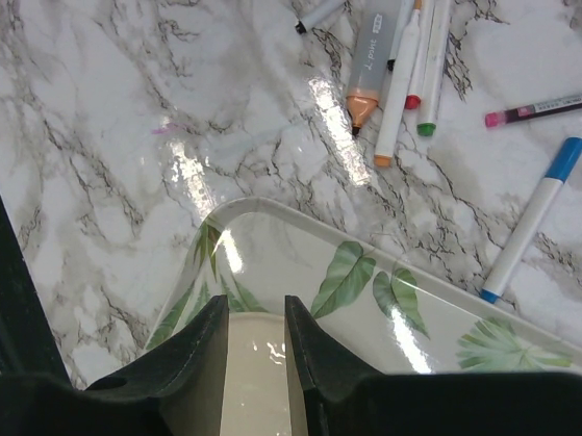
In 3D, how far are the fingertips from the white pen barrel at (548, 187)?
23.5 centimeters
